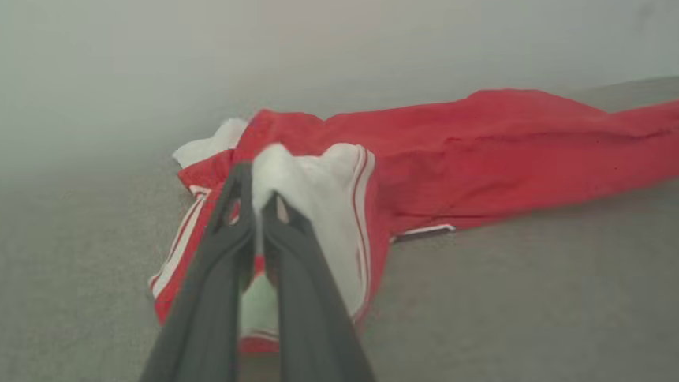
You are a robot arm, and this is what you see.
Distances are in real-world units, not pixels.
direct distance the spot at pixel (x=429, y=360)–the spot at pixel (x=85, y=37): 42.6 cm.
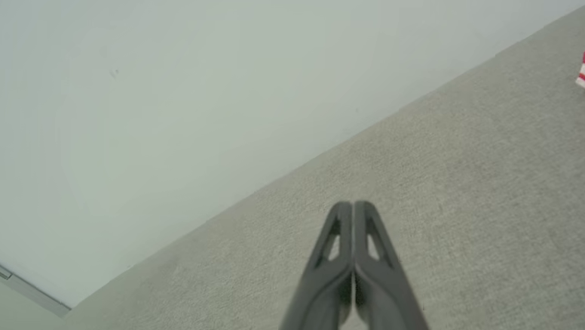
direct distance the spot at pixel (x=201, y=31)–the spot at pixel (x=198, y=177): 28.1 cm.
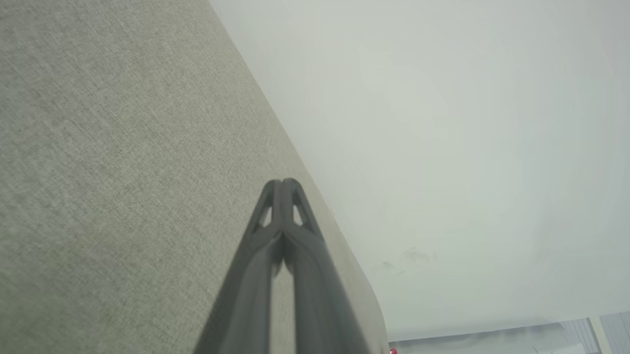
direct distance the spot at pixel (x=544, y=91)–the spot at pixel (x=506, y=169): 19.7 cm.
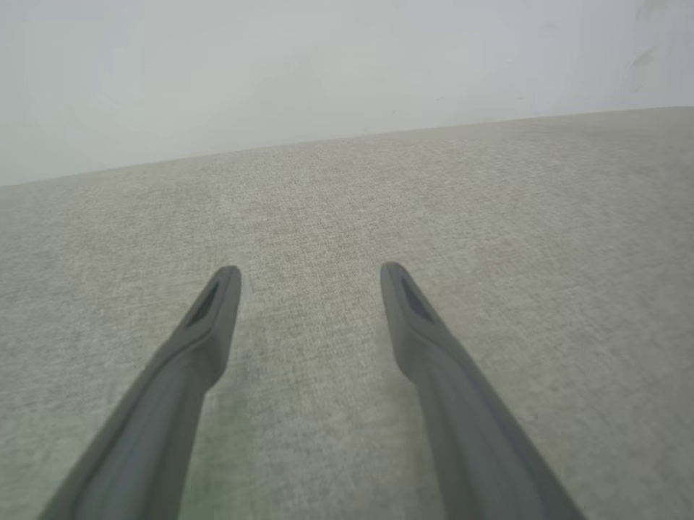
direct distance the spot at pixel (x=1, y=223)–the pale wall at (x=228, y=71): 29.9 cm.
